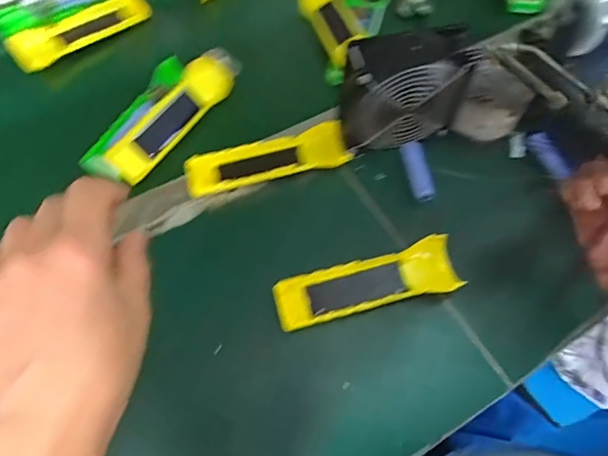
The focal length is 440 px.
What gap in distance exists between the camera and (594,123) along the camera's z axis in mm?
314

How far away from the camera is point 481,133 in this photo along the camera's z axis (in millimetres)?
479

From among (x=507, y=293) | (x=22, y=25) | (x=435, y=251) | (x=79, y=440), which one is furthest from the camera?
(x=22, y=25)

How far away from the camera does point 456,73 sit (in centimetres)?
40.5

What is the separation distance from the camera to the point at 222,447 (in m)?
0.463

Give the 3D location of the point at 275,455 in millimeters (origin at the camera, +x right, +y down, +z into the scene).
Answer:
(-29, 237, 464)

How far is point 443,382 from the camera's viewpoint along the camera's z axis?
1.452 feet

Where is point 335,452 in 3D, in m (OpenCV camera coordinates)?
(0.032, 0.233, 0.461)

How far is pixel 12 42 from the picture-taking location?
21.14 inches

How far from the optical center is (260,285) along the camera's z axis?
0.464m

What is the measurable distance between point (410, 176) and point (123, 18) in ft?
1.410

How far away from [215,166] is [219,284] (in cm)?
12.3

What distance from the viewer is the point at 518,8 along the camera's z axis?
0.614 m

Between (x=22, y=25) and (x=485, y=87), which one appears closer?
(x=485, y=87)

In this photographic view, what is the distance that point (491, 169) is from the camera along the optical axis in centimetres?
48.3

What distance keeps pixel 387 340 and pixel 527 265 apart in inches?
6.36

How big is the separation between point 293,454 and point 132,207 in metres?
0.303

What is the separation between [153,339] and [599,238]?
1.384 feet

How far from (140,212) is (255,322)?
0.537 ft

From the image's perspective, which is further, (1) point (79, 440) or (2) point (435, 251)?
(2) point (435, 251)

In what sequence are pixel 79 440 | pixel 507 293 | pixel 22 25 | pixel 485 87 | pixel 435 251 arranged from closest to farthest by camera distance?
pixel 79 440
pixel 435 251
pixel 507 293
pixel 485 87
pixel 22 25

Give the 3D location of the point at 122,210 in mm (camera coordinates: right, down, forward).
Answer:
(-183, -17, 450)
